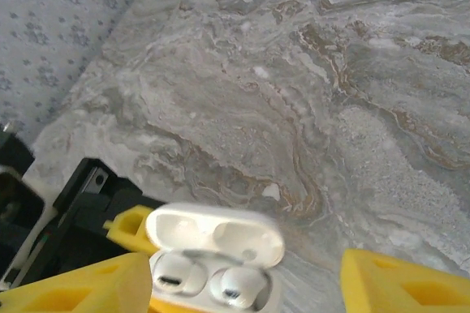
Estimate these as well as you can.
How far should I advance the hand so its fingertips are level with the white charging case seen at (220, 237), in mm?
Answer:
29
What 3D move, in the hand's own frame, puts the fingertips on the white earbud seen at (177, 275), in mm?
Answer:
27 to the left; 27 down; 20 forward
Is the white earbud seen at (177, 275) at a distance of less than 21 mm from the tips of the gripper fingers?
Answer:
no
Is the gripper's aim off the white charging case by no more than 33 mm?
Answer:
yes
